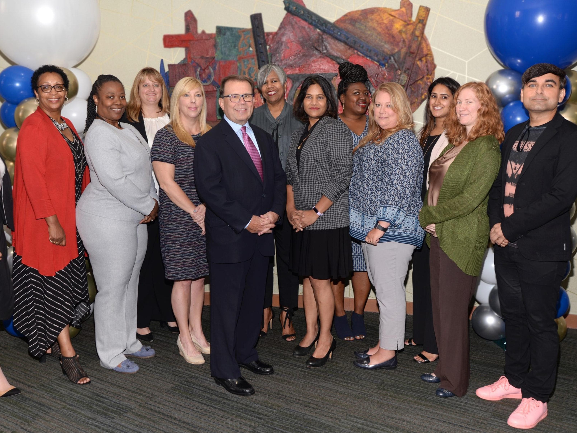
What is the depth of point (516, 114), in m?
3.36
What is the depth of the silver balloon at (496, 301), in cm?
352.7
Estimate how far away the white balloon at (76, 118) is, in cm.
389.5
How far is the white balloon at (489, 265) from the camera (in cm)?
359.6
